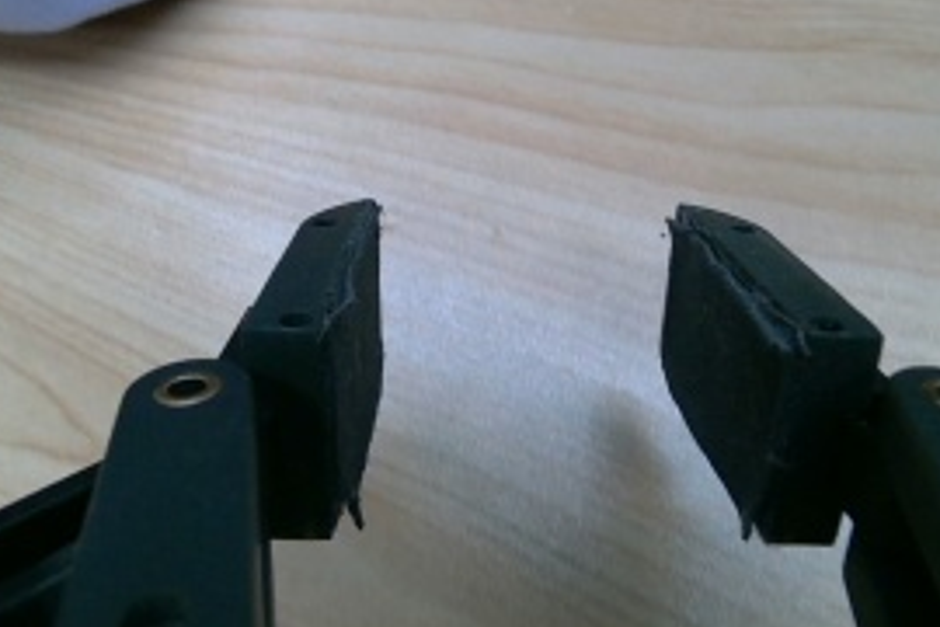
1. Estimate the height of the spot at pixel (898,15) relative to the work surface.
Approximately 0.0 centimetres
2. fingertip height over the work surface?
Approximately 1.7 centimetres
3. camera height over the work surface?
Approximately 11.5 centimetres
